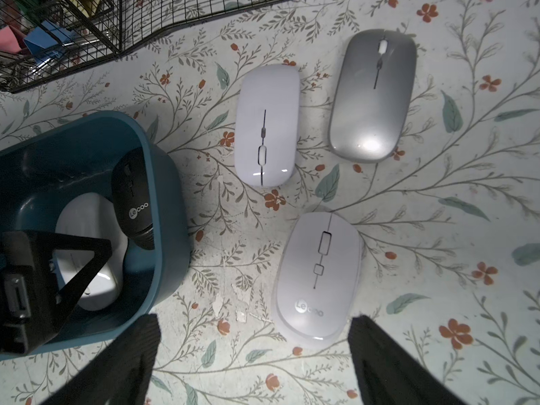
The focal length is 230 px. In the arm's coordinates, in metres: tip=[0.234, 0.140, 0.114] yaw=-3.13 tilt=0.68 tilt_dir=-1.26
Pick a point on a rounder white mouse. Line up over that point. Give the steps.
Rounder white mouse: at (87, 218)
Going straight down, the gripper lands at: (282, 289)
Error right in the image ≈ -0.193 m
Error up in the image ≈ 0.052 m
Image right, in the arm's axes = (cos(yaw), sin(yaw)) = (cos(-3.13), sin(-3.13)) = (-1.000, -0.012)
Image up, in the arm's axes = (-sin(yaw), cos(yaw)) = (0.012, -1.000)
Move = error right × image right + error up × image up = -0.193 × (-1.000, -0.012) + 0.052 × (0.012, -1.000) = (0.194, -0.050) m
New position = tip + move = (0.234, 0.140) + (0.194, -0.050) = (0.428, 0.090) m
Length of the move = √(0.194² + (-0.050)²) = 0.200 m
Already lined up (within 0.02 m)? 0.200 ≥ 0.02, so no
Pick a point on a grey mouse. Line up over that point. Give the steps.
Grey mouse: at (378, 69)
Going straight down, the gripper lands at: (282, 289)
Error right in the image ≈ 0.080 m
Error up in the image ≈ 0.163 m
Image right, in the arm's axes = (cos(yaw), sin(yaw)) = (cos(-3.13), sin(-3.13)) = (-1.000, -0.012)
Image up, in the arm's axes = (-sin(yaw), cos(yaw)) = (0.012, -1.000)
Move = error right × image right + error up × image up = 0.080 × (-1.000, -0.012) + 0.163 × (0.012, -1.000) = (-0.078, -0.164) m
New position = tip + move = (0.234, 0.140) + (-0.078, -0.164) = (0.156, -0.024) m
Length of the move = √((-0.078)² + (-0.164)²) = 0.182 m
Already lined up (within 0.02 m)? 0.182 ≥ 0.02, so no
